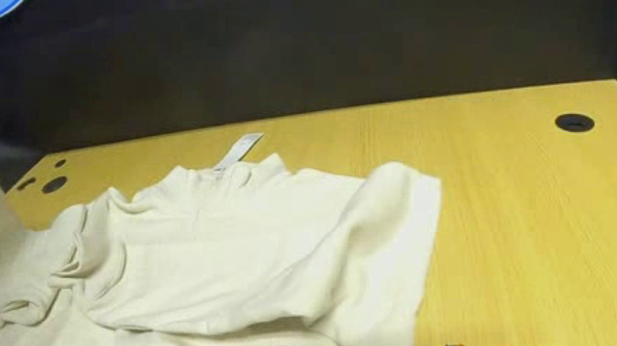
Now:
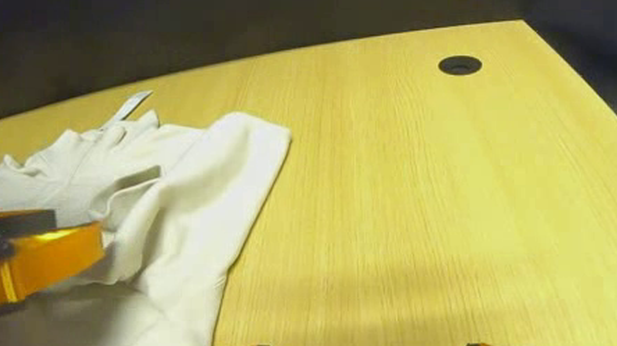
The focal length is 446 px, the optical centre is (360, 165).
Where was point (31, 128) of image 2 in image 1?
[123, 161]
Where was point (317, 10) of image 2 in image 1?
[440, 62]
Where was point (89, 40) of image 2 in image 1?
[201, 75]
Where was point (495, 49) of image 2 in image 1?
[601, 107]
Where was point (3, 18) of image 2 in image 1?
[106, 41]
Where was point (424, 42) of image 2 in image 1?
[534, 99]
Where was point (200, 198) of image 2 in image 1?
[375, 242]
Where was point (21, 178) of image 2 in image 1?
[130, 212]
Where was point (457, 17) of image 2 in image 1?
[558, 75]
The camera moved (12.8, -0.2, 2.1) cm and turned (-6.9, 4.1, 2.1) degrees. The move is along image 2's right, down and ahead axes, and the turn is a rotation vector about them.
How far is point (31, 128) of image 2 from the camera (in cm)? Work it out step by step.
In image 1: (123, 161)
Lens distortion: too large to triangulate
Depth by eye ≈ 64.0 cm
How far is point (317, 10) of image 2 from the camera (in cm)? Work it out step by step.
In image 1: (440, 62)
Lens distortion: too large to triangulate
Depth by eye ≈ 60.5 cm
